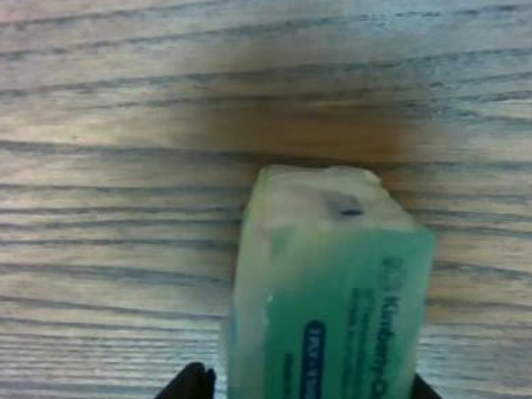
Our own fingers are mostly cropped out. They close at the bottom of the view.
<question>The teal wrapper at (336, 248): lateral and vertical shift needed to align the TCP? Reply in plain English.</question>
<answer>Shift 0.4 centimeters to the right and 4.3 centimeters up.</answer>
